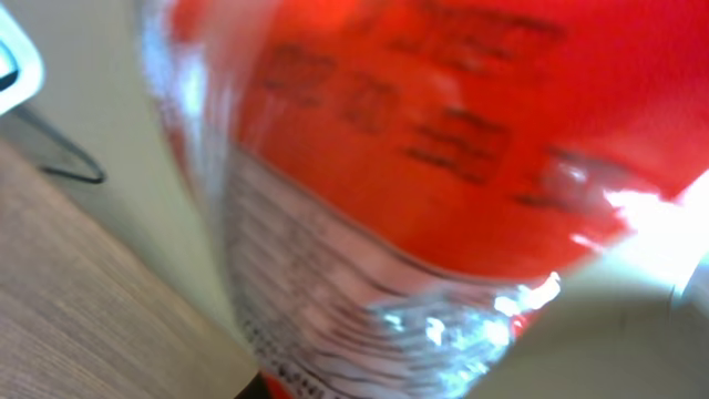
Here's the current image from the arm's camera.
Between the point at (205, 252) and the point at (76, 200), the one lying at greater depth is the point at (205, 252).
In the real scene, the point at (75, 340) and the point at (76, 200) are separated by 12 cm, point to point.
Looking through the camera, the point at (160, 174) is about 32 cm away.
